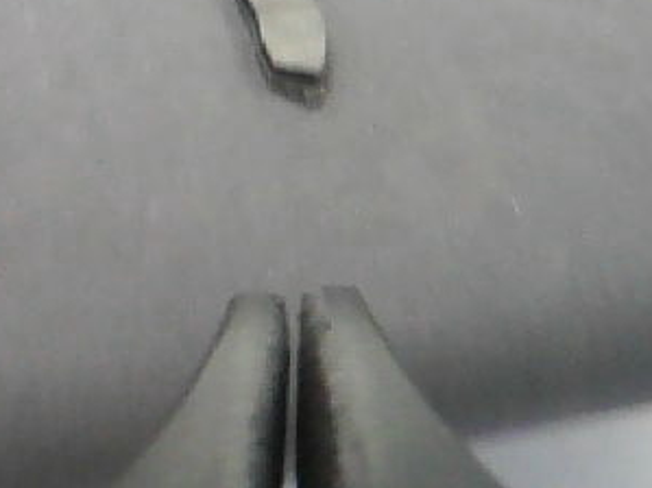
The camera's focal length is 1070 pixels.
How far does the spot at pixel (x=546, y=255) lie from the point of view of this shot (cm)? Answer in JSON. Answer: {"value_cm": 44.3}
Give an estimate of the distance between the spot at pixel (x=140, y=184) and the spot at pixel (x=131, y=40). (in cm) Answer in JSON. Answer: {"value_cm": 9.8}
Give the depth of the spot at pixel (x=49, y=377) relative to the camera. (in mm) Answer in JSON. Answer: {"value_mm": 388}
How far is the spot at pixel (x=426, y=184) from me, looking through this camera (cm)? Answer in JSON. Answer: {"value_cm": 46.1}
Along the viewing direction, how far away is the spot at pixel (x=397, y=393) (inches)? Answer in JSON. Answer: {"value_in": 3.9}
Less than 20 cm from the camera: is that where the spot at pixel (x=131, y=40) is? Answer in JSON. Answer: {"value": false}
